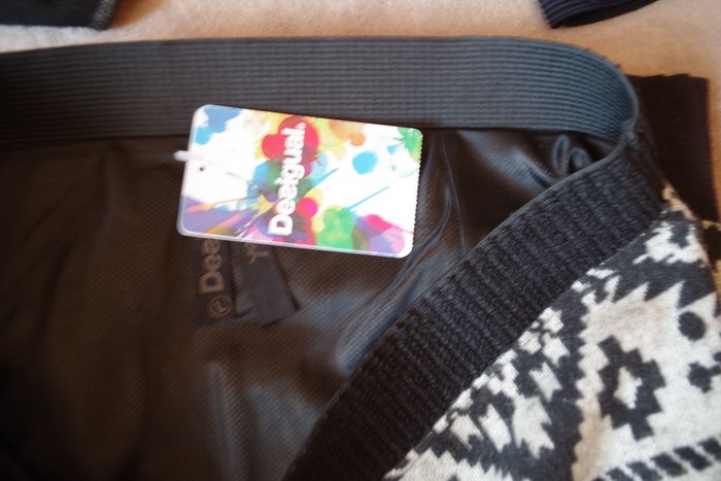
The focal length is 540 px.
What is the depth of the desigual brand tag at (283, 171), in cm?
22.7
